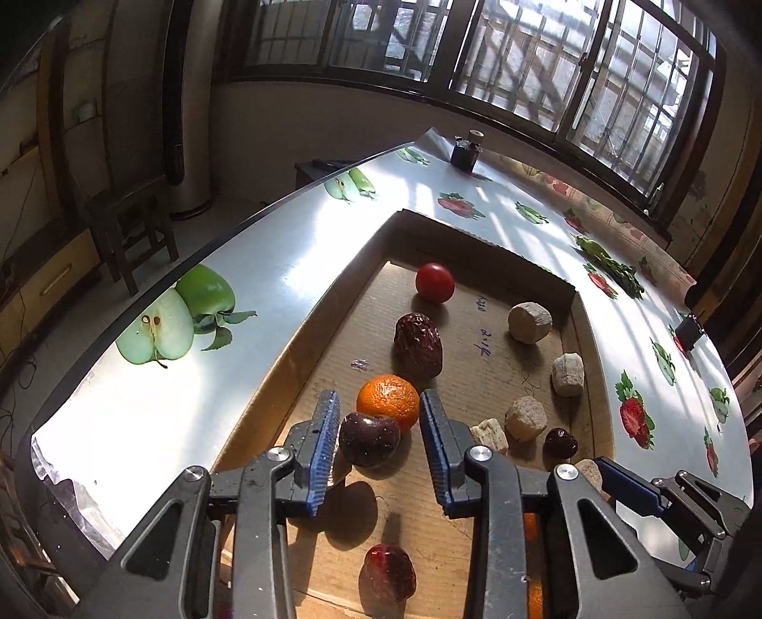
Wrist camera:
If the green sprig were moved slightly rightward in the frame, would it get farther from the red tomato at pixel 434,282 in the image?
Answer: yes
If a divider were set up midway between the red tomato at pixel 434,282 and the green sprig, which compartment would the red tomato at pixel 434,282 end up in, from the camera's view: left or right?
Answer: left
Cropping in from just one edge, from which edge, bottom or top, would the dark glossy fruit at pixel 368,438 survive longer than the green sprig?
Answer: top
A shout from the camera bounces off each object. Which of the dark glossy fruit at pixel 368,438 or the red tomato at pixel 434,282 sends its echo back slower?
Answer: the red tomato
